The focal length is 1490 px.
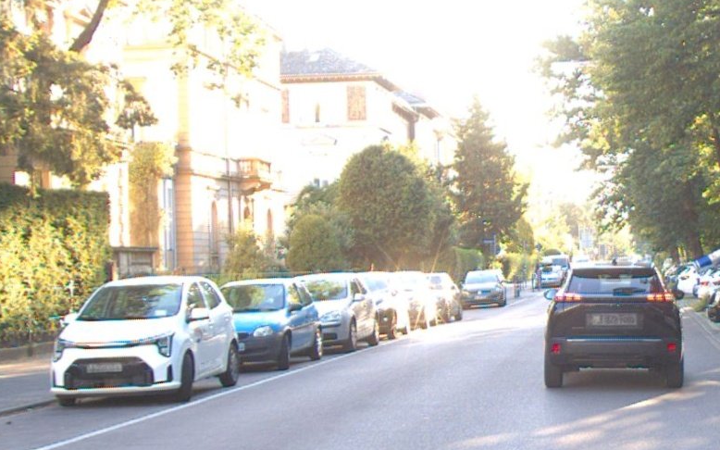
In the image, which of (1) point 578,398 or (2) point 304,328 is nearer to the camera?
(1) point 578,398

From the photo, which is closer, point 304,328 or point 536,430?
point 536,430

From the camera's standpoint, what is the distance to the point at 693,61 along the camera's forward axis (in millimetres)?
45219

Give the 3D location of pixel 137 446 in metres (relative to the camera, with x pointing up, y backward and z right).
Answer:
(-1.95, -14.15, -2.03)

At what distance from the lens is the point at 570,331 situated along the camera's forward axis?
17.9 meters

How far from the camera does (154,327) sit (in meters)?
18.7

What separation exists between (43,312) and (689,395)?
1602 cm

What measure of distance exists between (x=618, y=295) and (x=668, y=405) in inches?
69.0

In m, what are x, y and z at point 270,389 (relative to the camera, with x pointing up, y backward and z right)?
(-2.13, -20.69, -1.20)

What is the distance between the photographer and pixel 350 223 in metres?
63.7

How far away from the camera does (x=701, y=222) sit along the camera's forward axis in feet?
249

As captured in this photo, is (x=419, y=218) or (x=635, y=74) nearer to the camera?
(x=635, y=74)

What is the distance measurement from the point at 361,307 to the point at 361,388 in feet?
32.4

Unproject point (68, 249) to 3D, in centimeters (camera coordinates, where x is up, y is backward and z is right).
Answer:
(-48, -3143, -586)

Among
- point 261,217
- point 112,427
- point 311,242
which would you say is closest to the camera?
point 112,427

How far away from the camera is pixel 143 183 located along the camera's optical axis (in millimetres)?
58722

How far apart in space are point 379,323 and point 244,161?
118 feet

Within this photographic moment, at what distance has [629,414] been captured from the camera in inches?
604

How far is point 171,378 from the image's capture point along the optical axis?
18415 mm

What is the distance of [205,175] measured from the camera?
62091 mm

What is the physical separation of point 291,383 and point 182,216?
131ft

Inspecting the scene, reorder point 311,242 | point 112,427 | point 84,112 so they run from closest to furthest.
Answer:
point 112,427 < point 84,112 < point 311,242

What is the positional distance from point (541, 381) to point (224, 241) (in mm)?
45077
